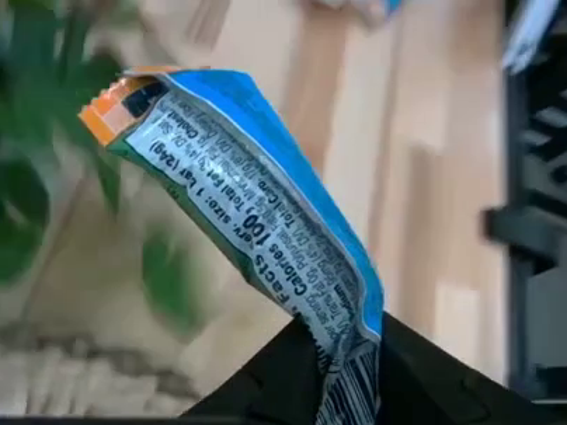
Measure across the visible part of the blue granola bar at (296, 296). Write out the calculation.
Real size ≈ 8.7 cm
Edges: (149, 69), (377, 420)
Size in the image = √((377 − 149)² + (420 − 69)²) = 419 px
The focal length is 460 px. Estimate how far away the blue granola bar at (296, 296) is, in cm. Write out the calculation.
Depth = focal length × real size / size in the image = 460 × 8.7 / 419 = 9.6 cm
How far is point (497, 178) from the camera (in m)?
0.344
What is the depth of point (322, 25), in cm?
34.0
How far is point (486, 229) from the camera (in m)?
0.323
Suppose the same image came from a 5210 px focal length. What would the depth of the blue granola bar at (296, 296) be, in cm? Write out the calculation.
Depth = focal length × real size / size in the image = 5210 × 8.7 / 419 = 108.2 cm
